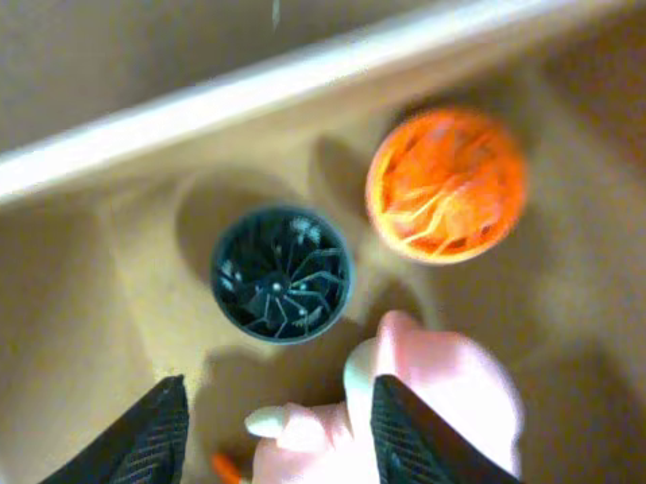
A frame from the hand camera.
Camera distance of the orange spoked wheel-like toy?
The orange spoked wheel-like toy sits 14.7 cm from the camera.
Operator question: how far should I jog the arm left/right and up/down to center on the orange spoked wheel-like toy?
The horizontal and vertical correction to target the orange spoked wheel-like toy is 5.6 cm to the right and 2.7 cm up.
